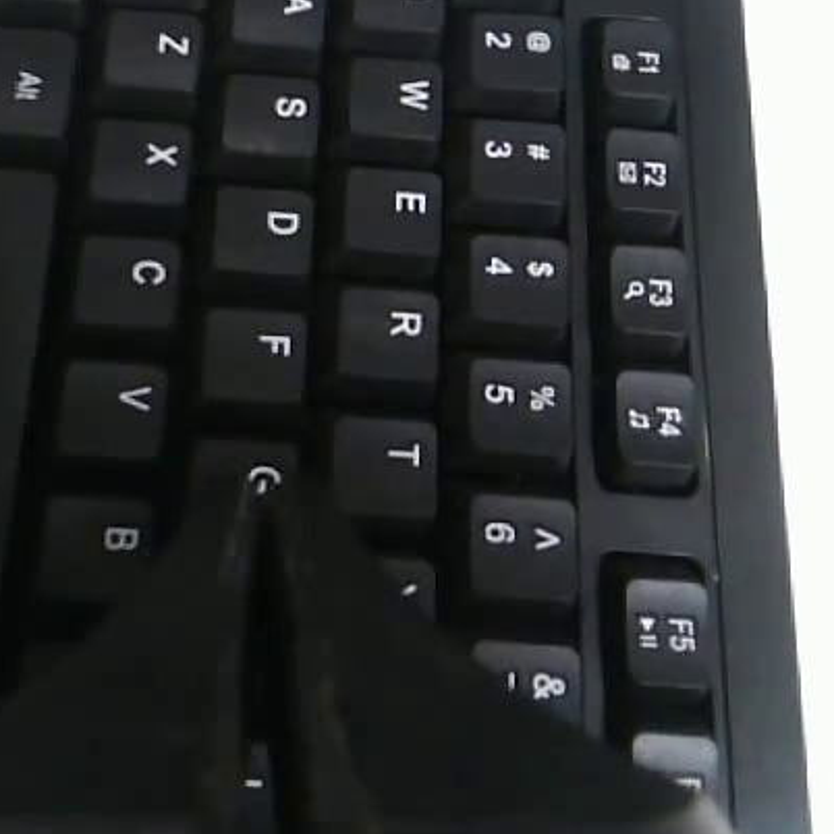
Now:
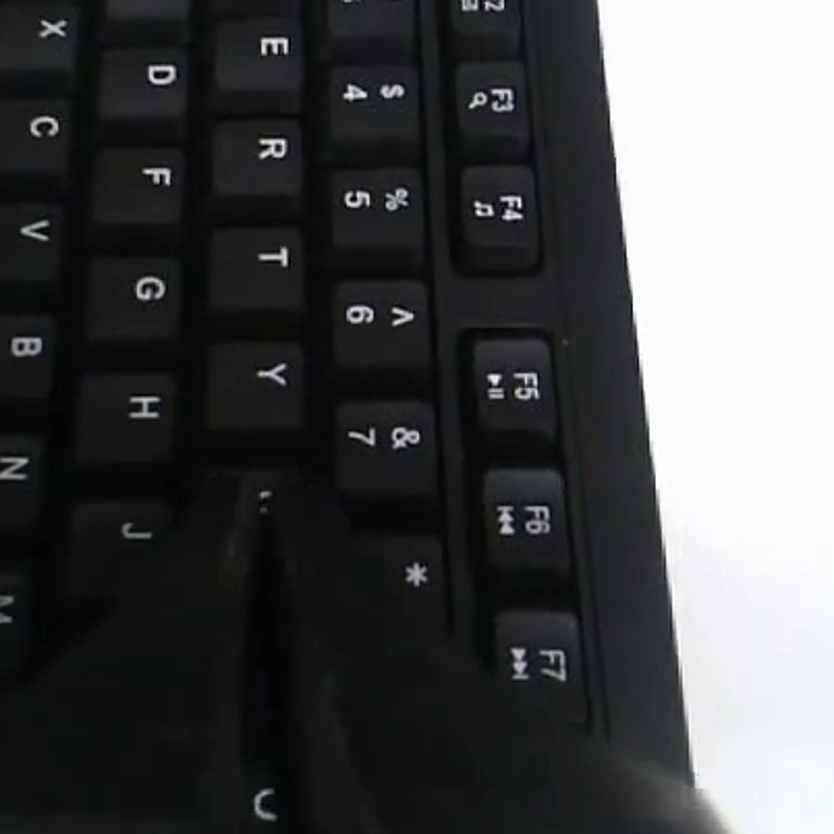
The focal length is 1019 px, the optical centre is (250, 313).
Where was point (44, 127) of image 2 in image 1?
[148, 273]
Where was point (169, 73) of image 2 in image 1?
[291, 222]
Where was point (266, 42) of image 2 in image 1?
[401, 197]
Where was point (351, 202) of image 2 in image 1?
[493, 396]
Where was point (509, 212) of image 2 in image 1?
[666, 426]
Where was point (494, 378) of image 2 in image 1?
[648, 622]
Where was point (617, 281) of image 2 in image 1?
[773, 510]
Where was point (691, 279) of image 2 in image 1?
[822, 486]
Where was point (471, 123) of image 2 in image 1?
[626, 316]
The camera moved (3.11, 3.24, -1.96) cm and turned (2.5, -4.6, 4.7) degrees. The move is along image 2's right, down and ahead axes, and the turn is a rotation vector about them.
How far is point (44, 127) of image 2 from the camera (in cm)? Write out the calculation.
Same point in image 1: (148, 273)
Lens distortion: small
With the camera's turn undone = (148, 273) rotated by (-2.5, 4.6, -4.7) degrees = (229, 323)
Disparity in y = 323 - 127 = 196 px
Pixels from centre = 323 - 313 = 10 px
Depth = (focal length * move down - pixels from centre * move ahead) / disparity = (1019 * 3.24 - 10 * (-1.96)) / 196 = (3301.56 - (-19.6)) / 196 = 3321.16 / 196 = 16.9 cm
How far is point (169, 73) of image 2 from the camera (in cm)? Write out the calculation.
Same point in image 1: (291, 222)
Lens distortion: small
With the camera's turn undone = (291, 222) rotated by (-2.5, 4.6, -4.7) degrees = (367, 260)
Disparity in x = 367 - 169 = 198 px
Pixels from centre = 367 - 250 = 117 px
Depth = (focal length * move right - pixels from centre * move ahead) / disparity = (1019 * 3.11 - 117 * (-1.96)) / 198 = (3169.09 - (-229.32)) / 198 = 3398.41 / 198 = 17.2 cm
